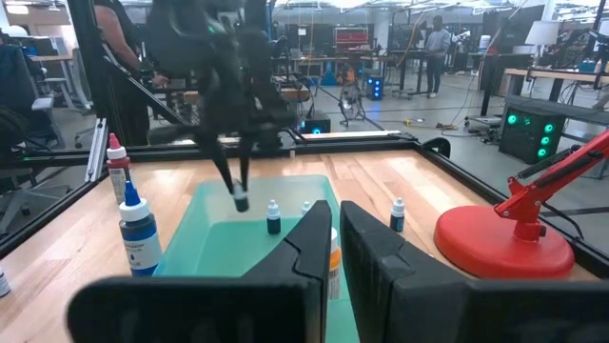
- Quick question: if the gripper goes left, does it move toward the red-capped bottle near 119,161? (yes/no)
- yes
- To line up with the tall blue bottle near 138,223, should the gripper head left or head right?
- left
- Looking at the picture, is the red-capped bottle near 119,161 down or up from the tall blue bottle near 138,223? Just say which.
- up
